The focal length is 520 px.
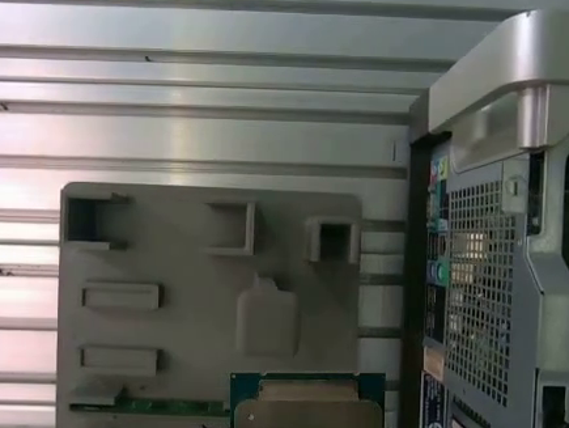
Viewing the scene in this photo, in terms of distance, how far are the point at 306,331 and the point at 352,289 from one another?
0.04m

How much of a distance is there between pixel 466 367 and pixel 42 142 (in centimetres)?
32.5

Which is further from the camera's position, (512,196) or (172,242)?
(172,242)

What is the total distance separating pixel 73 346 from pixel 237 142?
0.19 meters

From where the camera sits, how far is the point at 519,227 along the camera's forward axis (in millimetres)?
239

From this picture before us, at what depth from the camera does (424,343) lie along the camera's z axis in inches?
14.34

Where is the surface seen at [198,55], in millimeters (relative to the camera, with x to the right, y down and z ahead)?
(-63, -115, 385)

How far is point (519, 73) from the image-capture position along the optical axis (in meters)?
0.23

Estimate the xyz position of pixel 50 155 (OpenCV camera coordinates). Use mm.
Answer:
(-171, -43, 377)

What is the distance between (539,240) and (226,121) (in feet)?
0.76

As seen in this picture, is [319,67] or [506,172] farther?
[319,67]

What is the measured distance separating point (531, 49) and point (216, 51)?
0.23 meters

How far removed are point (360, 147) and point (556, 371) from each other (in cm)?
21.5

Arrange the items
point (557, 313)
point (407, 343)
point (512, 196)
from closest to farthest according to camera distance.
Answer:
point (557, 313)
point (512, 196)
point (407, 343)

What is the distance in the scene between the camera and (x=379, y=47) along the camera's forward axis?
390 mm

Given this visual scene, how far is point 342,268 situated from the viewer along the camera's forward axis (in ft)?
1.24

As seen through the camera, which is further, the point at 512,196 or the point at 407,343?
the point at 407,343

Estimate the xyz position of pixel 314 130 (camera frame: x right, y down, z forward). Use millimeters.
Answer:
(22, -61, 387)

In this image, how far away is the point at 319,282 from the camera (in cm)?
37.7

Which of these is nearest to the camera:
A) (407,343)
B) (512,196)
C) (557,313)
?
(557,313)

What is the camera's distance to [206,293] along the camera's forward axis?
14.66 inches

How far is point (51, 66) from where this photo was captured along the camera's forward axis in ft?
1.25

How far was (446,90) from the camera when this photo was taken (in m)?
0.30
